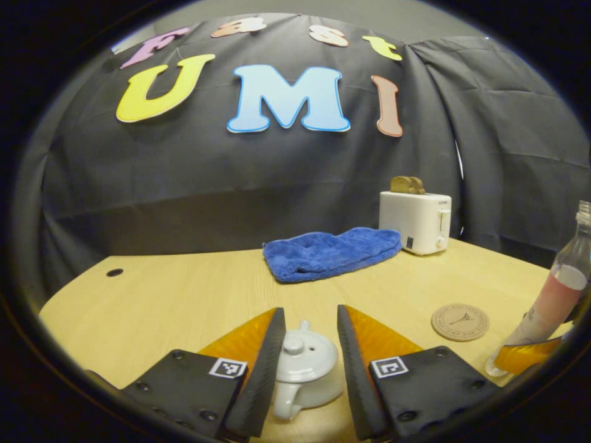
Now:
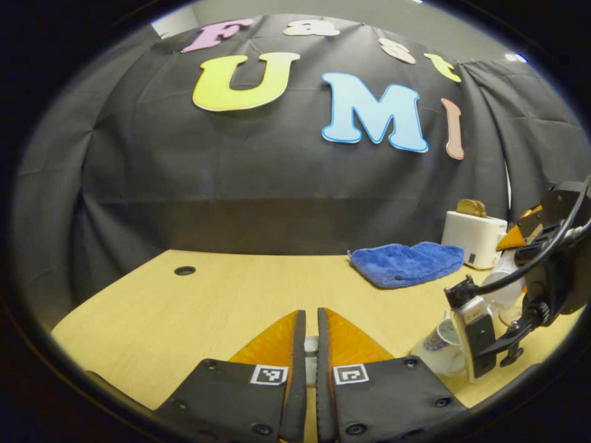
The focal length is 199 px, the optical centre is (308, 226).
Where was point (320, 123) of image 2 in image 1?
[227, 116]
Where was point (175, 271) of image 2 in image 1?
[107, 273]
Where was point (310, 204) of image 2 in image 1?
[219, 199]
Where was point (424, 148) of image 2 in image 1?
[345, 127]
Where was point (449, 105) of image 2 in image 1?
[381, 82]
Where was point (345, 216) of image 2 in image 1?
[257, 208]
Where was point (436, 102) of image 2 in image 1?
[364, 80]
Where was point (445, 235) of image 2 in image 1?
[381, 218]
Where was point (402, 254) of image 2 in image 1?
[321, 243]
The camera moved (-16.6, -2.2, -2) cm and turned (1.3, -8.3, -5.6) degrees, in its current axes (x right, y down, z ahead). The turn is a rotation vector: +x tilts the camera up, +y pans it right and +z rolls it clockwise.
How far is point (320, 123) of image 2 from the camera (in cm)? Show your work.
In image 1: (227, 116)
Lens distortion: too large to triangulate
Depth by eye ≈ 51.7 cm
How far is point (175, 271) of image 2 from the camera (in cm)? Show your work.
In image 1: (107, 273)
Lens distortion: too large to triangulate
Depth by eye ≈ 41.3 cm
